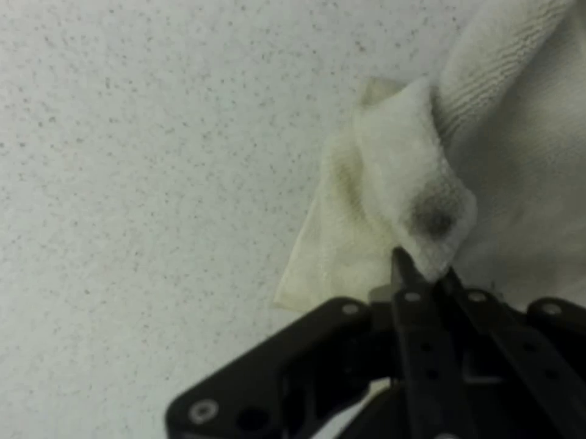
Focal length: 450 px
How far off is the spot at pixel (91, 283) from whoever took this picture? ~24.9 cm
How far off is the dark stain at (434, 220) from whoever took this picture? ~15.7 cm
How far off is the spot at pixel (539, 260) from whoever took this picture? ~20.2 cm
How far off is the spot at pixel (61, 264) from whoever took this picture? ~24.6 cm
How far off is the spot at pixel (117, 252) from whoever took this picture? ~23.7 cm
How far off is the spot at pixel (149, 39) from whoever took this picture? ~18.8 cm
